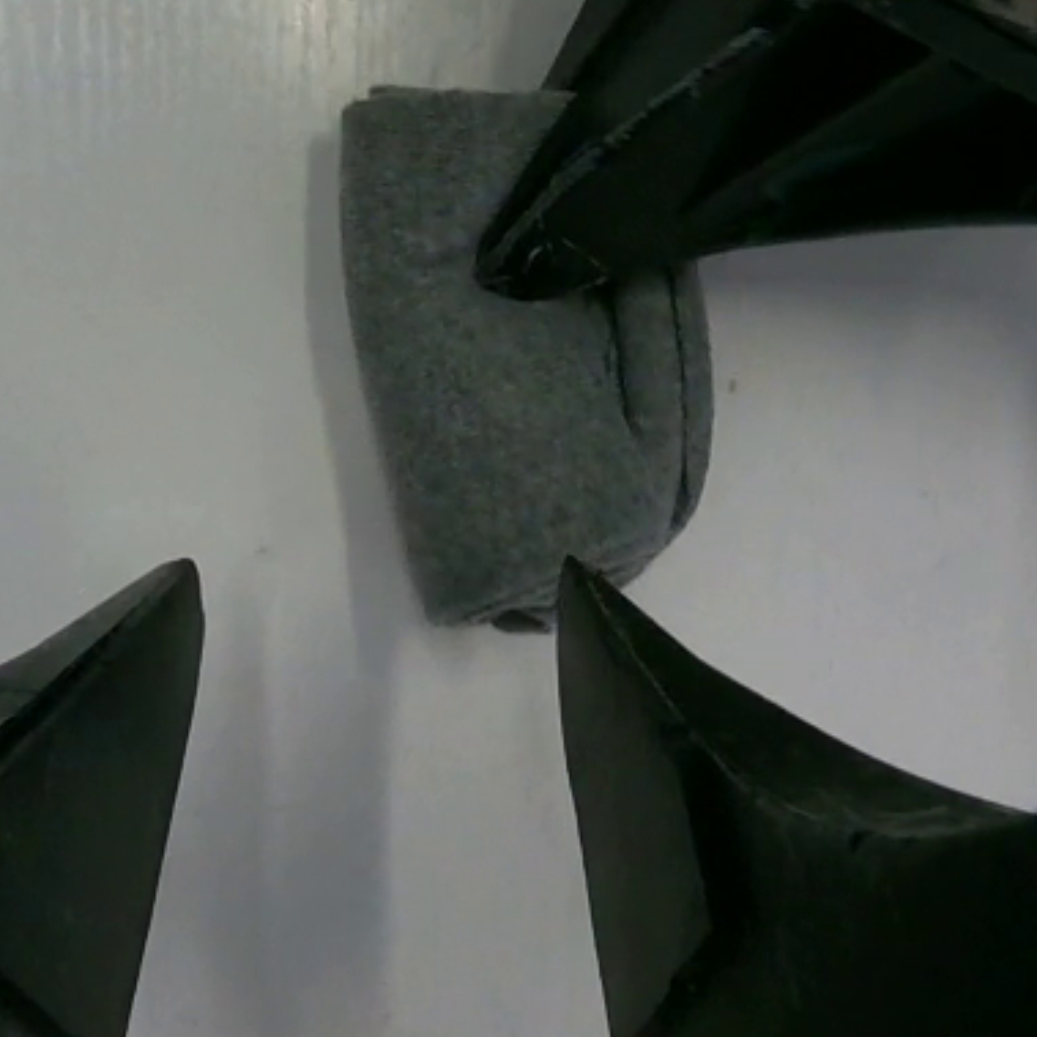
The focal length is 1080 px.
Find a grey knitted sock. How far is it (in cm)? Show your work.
Location: (545, 428)
Edge pixels: (362, 372), (705, 319)
Span in the image = sqrt((705 - 362)**2 + (372 - 319)**2) = 347 px
Actual span ~ 6.4 cm
Depth = focal length * actual span / span in the image = 1080 * 6.4 / 347 = 19.9 cm
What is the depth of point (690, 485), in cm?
19.9
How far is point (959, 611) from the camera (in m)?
0.250
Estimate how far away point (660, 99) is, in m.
0.144
